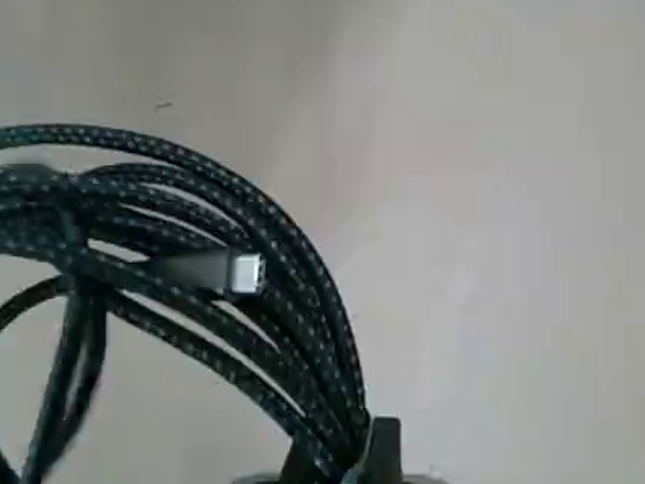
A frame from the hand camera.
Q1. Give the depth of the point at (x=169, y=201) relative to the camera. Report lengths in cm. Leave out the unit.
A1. 15.1

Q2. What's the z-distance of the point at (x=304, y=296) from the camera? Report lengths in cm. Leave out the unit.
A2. 15.5

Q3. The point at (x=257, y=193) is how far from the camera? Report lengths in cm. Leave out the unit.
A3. 15.8

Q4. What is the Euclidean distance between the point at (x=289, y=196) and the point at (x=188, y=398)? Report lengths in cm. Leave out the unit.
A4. 16.4

